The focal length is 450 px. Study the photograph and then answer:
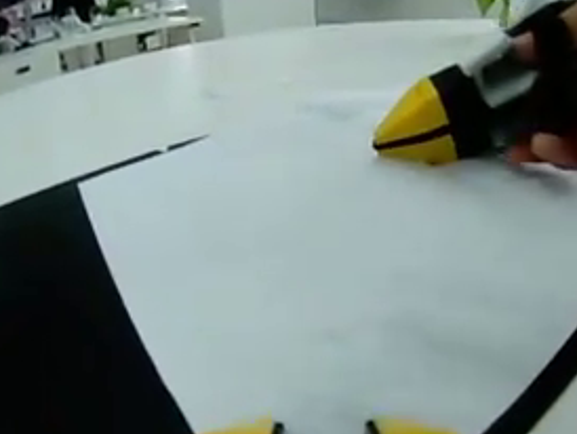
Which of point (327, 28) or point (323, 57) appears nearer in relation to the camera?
point (323, 57)

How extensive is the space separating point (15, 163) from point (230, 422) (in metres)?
0.371

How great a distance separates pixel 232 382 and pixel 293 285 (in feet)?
0.175

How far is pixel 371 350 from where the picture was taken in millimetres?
146

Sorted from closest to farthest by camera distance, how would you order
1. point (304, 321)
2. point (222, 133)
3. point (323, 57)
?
point (304, 321), point (222, 133), point (323, 57)

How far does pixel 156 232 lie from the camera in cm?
23.2

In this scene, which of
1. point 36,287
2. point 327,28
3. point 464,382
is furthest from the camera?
point 327,28

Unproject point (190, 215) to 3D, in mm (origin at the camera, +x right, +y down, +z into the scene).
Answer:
(-55, -1, 243)

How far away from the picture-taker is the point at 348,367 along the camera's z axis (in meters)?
0.141

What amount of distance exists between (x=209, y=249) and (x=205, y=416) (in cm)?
9.6

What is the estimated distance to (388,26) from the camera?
1.102 meters

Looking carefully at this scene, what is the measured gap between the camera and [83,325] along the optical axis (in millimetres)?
173

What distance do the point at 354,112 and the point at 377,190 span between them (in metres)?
0.131

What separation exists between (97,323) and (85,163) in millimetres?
213

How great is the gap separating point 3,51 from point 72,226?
416.6 centimetres

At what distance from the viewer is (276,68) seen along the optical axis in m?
0.609

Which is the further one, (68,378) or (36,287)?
(36,287)

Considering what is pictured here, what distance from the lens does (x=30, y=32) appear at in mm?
3535

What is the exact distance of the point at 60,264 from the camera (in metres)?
0.215

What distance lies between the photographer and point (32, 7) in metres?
3.850

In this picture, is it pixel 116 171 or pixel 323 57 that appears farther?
pixel 323 57

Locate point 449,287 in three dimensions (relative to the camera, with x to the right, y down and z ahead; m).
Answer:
(0.064, 0.028, 0.166)

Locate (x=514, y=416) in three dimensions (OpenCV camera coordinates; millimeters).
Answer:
(70, 63, 117)
